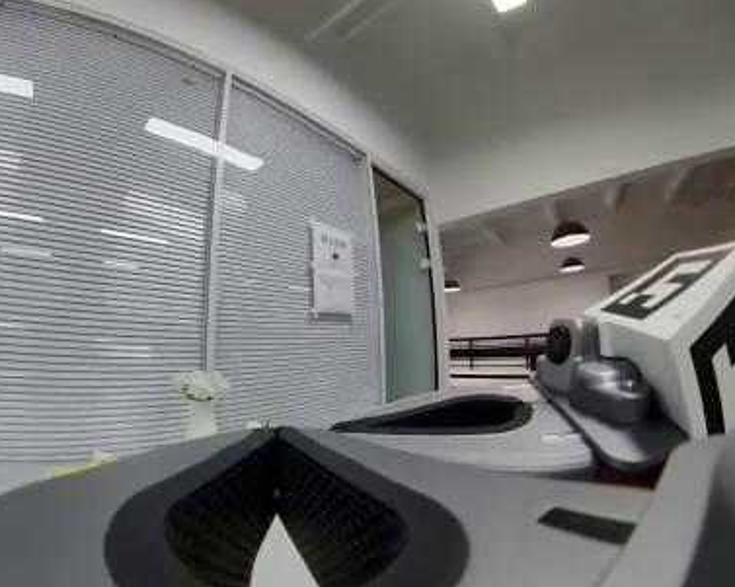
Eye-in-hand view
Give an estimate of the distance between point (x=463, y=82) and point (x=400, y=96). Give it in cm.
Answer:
~69.0 cm
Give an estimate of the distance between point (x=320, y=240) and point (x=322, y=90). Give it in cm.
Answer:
~117.1 cm
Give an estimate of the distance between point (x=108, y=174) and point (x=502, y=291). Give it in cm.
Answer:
~543.0 cm
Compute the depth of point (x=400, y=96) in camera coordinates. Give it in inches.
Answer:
Looks like 110.0 in.
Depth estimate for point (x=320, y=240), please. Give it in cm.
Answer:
Looks like 153.9 cm.
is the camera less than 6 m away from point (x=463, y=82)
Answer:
yes
